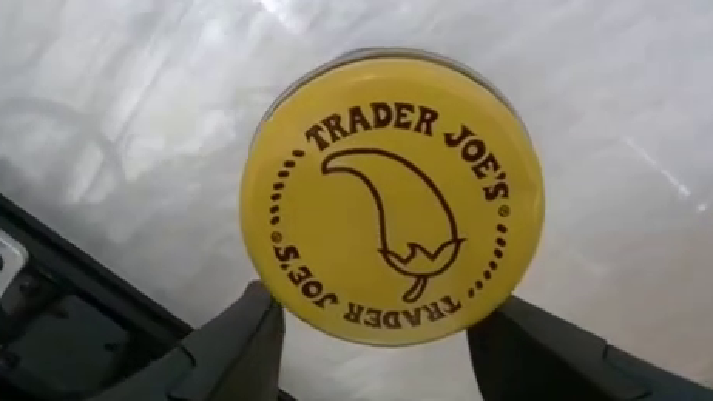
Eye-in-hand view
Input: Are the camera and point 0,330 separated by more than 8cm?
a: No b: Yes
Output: b
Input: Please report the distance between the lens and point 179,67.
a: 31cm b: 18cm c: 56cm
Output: b
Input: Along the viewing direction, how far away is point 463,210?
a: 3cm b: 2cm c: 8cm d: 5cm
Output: c
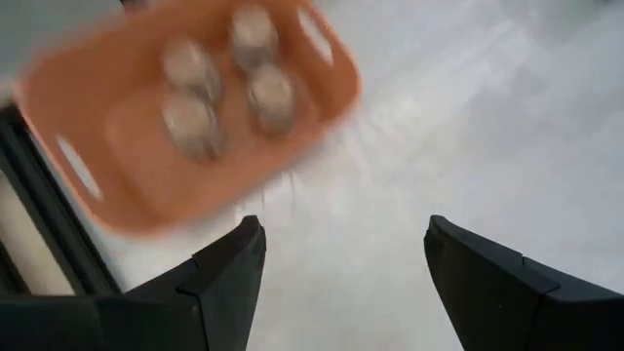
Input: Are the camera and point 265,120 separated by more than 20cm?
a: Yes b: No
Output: a
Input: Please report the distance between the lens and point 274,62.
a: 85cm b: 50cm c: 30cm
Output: c
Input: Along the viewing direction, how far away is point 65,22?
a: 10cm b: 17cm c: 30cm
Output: c
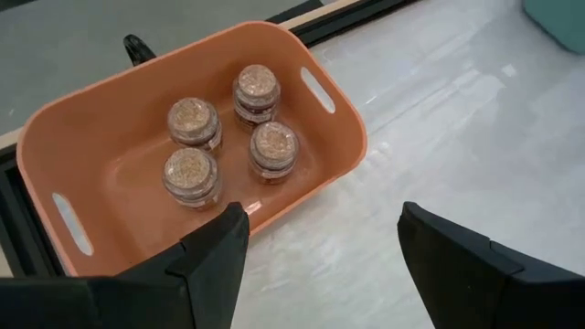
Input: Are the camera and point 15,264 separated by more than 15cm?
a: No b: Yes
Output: b
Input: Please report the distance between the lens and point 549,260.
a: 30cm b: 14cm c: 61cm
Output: a
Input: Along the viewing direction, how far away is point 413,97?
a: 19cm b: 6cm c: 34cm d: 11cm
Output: c
